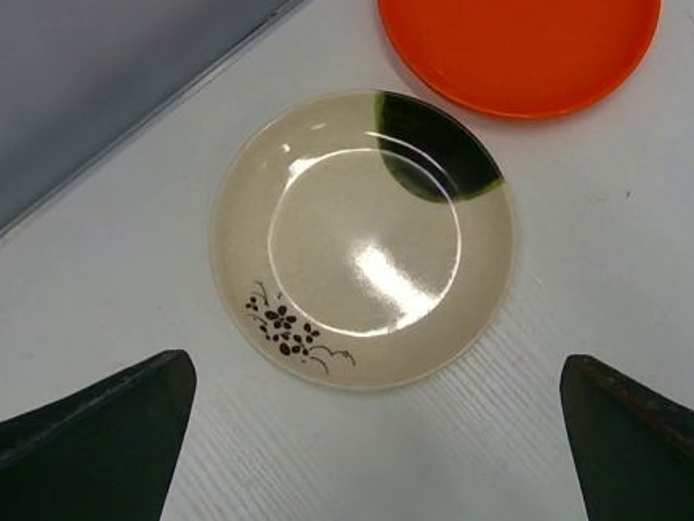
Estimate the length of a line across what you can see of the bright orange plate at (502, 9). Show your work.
True size: about 15.0 cm
Edges: (379, 9), (659, 9)
Size in the image = 659 - 379 = 280 px
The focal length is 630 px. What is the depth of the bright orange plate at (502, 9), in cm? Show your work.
Depth = focal length * true size / size in the image = 630 * 15.0 / 280 = 33.8 cm
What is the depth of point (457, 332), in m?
0.313
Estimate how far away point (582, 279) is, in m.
0.323
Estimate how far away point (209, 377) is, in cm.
31.2
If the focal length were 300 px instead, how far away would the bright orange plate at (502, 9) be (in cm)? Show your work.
Depth = focal length * true size / size in the image = 300 * 15.0 / 280 = 16.1 cm
